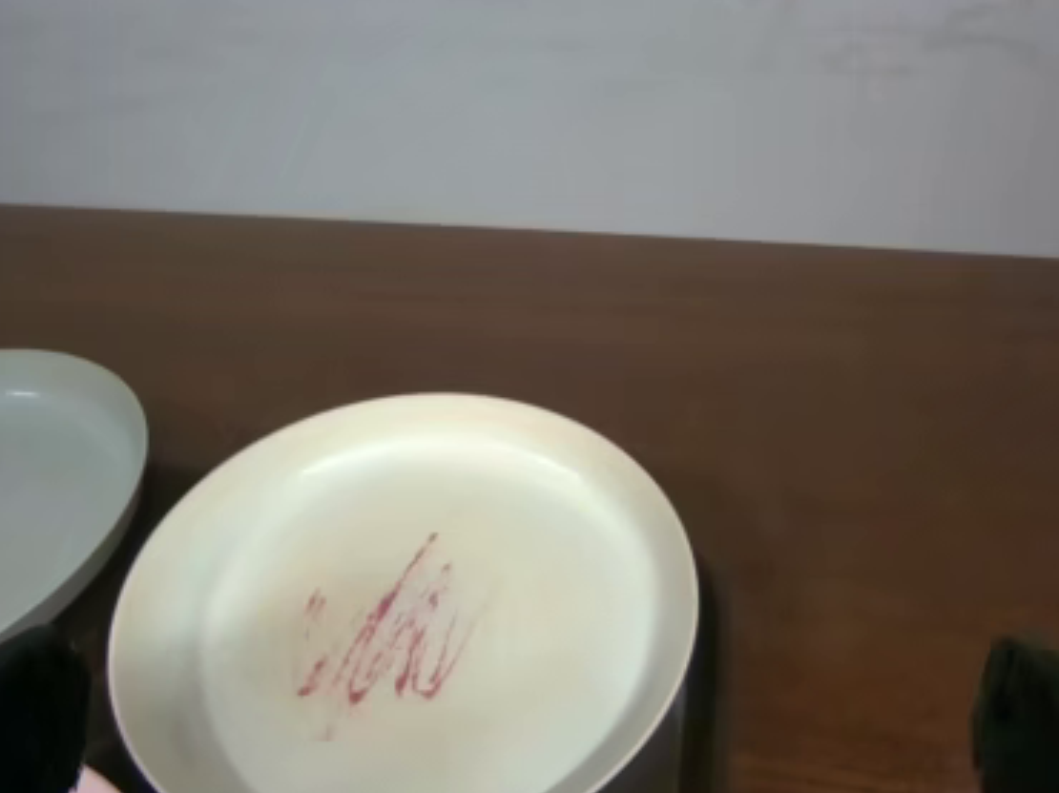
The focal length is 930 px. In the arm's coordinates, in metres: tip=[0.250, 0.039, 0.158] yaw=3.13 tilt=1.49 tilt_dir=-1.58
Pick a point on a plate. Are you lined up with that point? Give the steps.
Plate: pixel (407, 614)
Going straight down, the gripper lands: below the image
Error right in the image ≈ -0.046 m
Error up in the image ≈ 0.162 m
Image right, in the arm's axes = (cos(yaw), sin(yaw)) = (cos(3.13), sin(3.13)) = (-1.000, 0.012)
Image up, in the arm's axes = (-sin(yaw), cos(yaw)) = (-0.012, -1.000)
Move = error right × image right + error up × image up = -0.046 × (-1.000, 0.012) + 0.162 × (-0.012, -1.000) = (0.044, -0.163) m
Target = tip + move = (0.250, 0.039) + (0.044, -0.163) = (0.294, -0.124) m
Length of the move = √(0.044² + (-0.163)²) = 0.169 m
Lined up (within 0.02 m)? 0.169 ≥ 0.02, so no
